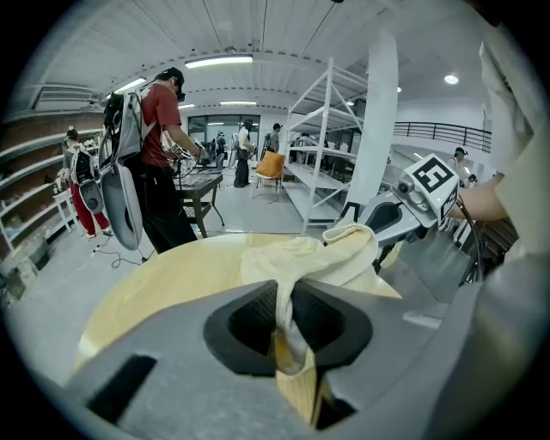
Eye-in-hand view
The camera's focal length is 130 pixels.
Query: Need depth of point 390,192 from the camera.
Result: 19.6 centimeters
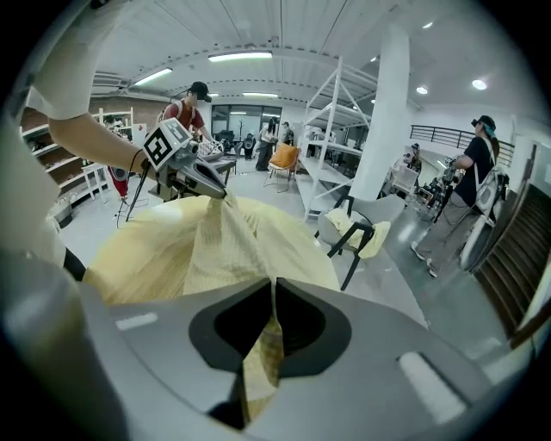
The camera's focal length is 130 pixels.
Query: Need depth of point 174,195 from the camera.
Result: 24.6 centimeters
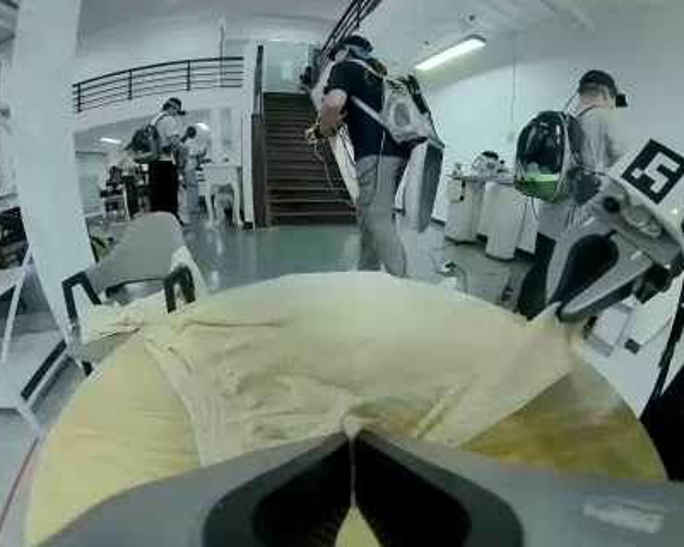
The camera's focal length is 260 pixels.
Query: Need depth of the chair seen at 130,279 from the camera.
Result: 92.0 centimeters
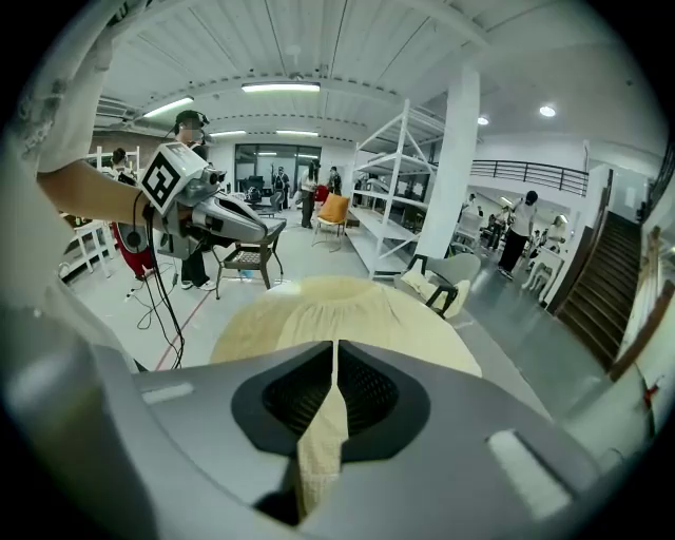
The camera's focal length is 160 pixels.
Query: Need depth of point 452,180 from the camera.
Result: 125.8 centimeters
